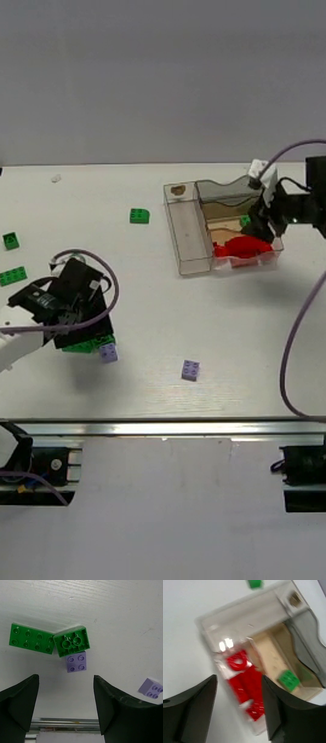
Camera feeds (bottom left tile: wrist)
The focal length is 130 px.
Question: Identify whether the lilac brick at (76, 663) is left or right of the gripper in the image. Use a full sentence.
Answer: Measured against the claw, the lilac brick at (76, 663) lies right.

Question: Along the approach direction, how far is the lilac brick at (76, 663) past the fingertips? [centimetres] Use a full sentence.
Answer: Moving straight along its axis, the tool tip reaches the level of the lilac brick at (76, 663) after 4.9 centimetres.

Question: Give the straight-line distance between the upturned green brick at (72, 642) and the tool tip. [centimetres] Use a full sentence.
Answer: The upturned green brick at (72, 642) is located 6.5 centimetres from the end effector's fingertips.

